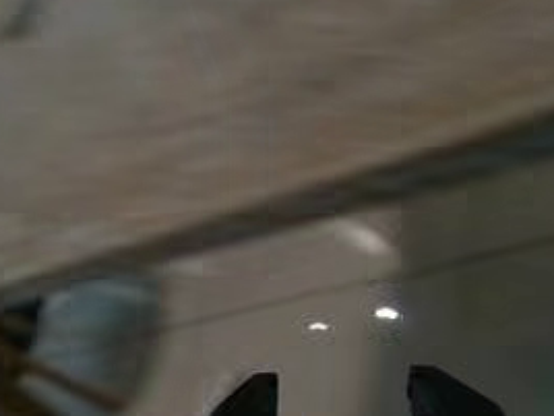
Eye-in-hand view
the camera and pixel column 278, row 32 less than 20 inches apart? yes
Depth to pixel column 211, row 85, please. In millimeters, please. Close to 232 millimeters.
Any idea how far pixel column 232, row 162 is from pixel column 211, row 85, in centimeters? approx 3.3 centimeters
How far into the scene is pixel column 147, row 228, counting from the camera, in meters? Depth: 0.222 meters.
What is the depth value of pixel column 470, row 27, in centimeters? 17.0 centimeters from the camera.
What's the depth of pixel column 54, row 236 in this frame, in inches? 10.2 inches or so.
